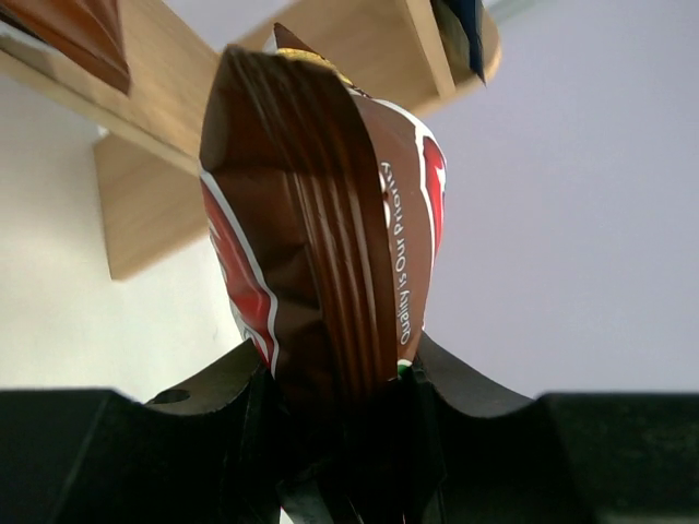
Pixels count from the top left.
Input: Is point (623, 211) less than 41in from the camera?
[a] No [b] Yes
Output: b
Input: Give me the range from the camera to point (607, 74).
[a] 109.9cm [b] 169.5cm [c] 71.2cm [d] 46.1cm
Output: c
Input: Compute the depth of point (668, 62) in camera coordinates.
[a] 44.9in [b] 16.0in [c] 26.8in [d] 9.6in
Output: c
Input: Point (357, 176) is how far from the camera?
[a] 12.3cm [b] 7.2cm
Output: b
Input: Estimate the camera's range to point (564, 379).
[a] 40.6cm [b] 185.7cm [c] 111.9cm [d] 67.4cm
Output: d
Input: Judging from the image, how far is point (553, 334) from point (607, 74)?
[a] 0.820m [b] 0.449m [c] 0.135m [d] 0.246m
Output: b
